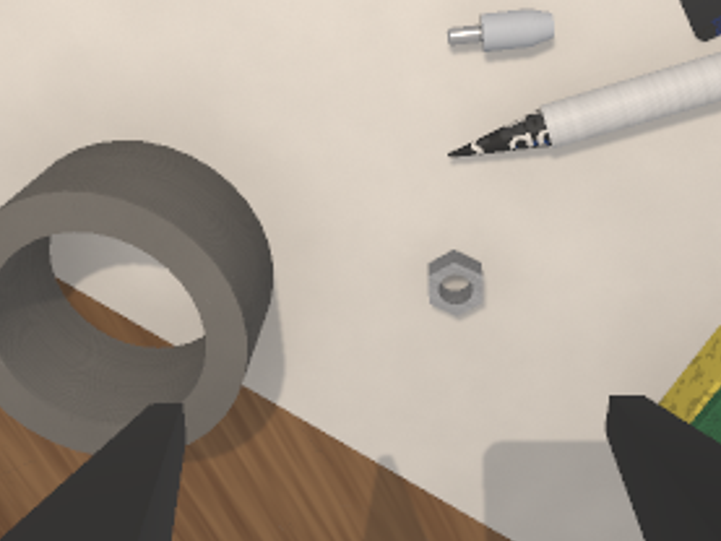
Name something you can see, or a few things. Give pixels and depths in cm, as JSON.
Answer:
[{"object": "marker", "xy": [709, 79], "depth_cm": 24.4}, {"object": "nut", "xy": [459, 297], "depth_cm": 29.8}, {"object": "plug", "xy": [506, 29], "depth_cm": 24.4}]

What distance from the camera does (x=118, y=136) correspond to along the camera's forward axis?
284mm

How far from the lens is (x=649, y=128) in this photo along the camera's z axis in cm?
26.8

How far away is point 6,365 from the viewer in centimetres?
27.8

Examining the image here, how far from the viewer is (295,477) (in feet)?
1.173

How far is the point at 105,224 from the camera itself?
0.247 m

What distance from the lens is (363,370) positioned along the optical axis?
0.325 metres

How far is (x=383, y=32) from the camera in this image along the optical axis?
0.258 metres
